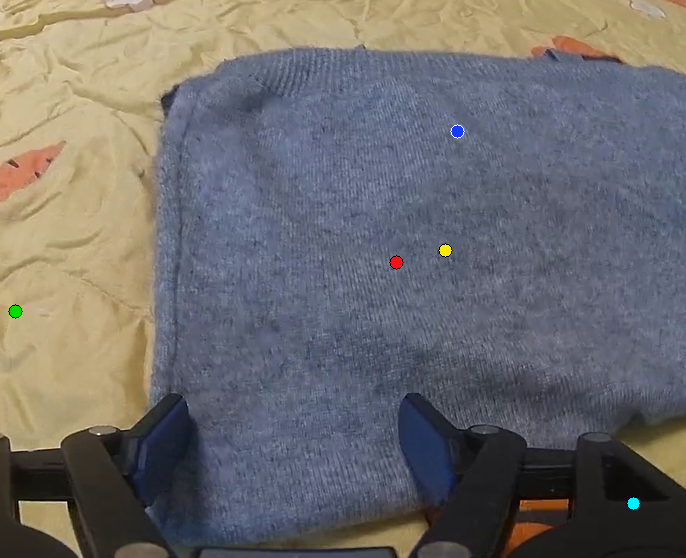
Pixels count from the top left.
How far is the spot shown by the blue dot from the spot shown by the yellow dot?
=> 0.070 m
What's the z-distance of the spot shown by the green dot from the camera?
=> 0.188 m
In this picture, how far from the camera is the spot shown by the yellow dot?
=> 0.203 m
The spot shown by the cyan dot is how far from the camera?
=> 0.065 m
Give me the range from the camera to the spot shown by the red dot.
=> 0.200 m
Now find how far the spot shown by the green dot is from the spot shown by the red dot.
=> 0.162 m
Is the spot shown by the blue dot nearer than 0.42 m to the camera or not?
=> Yes
